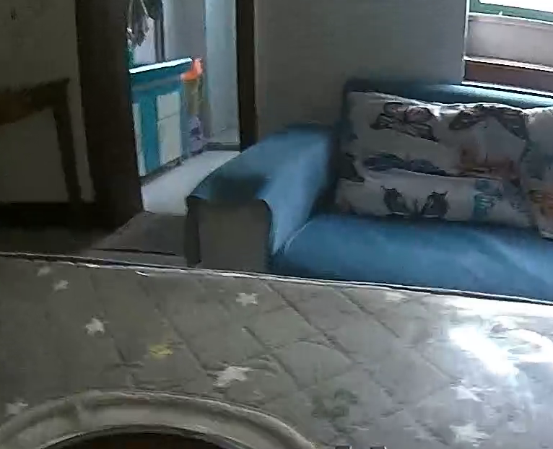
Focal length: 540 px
the spot at pixel (267, 267) camera distance ... 4.2 ft
measured distance the quilted table located at (212, 335) to the blue sofa located at (502, 264) ... 3.2 ft
viewer distance to the blue sofa located at (502, 264) ... 4.0 ft
the quilted table located at (212, 335)-to-spot at pixel (499, 198) depth gap ... 3.4 ft
the spot at pixel (446, 256) to the spot at pixel (551, 437) dist ... 3.2 ft
the spot at pixel (399, 262) depth ... 4.0 ft
the spot at pixel (457, 23) depth value ... 5.7 ft
distance between the spot at pixel (267, 267) and the spot at pixel (138, 36) ... 9.4 ft
